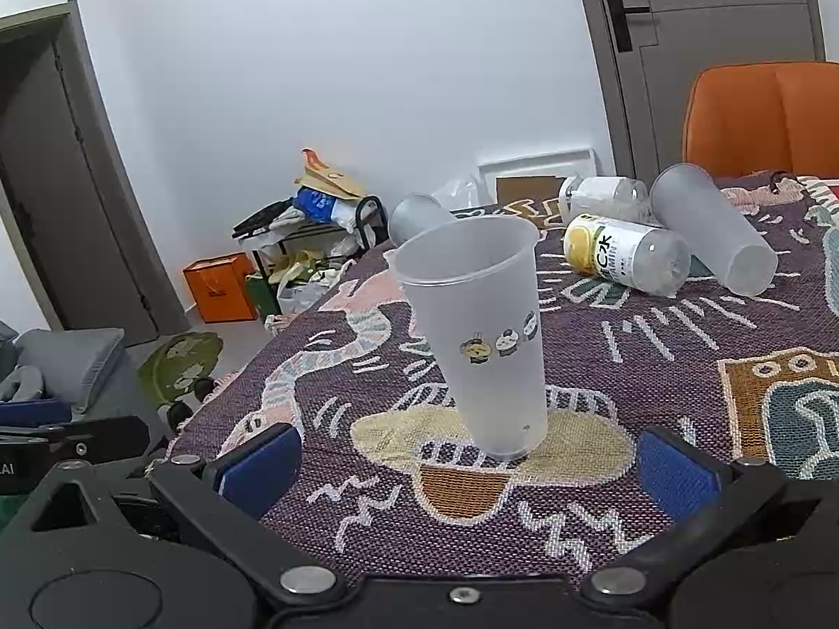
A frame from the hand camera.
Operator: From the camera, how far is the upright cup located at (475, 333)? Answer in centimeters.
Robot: That's 29.0 centimeters.
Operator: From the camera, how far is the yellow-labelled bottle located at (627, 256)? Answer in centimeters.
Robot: That's 47.2 centimeters.
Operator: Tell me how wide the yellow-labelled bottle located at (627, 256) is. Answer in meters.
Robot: Around 0.062 meters, I'd say.
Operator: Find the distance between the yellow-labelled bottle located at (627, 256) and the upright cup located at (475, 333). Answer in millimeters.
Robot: 240 millimeters or so.
